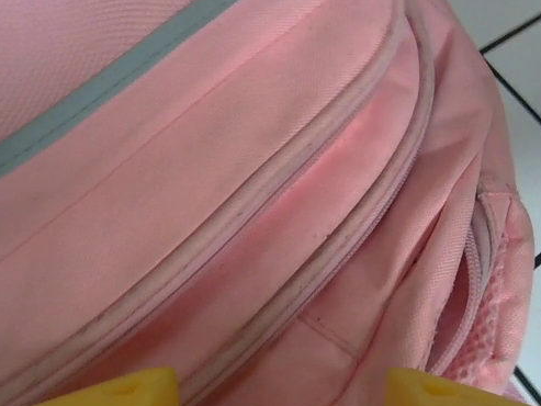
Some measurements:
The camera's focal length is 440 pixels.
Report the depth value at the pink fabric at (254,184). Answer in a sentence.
In camera coordinates, the pink fabric at (254,184) has a depth of 12 cm.
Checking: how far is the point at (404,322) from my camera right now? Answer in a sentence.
The range from the camera to the point at (404,322) is 12 cm.
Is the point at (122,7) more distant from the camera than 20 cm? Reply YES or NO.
NO.
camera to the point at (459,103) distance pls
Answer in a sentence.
The z-distance from the camera to the point at (459,103) is 17 cm.
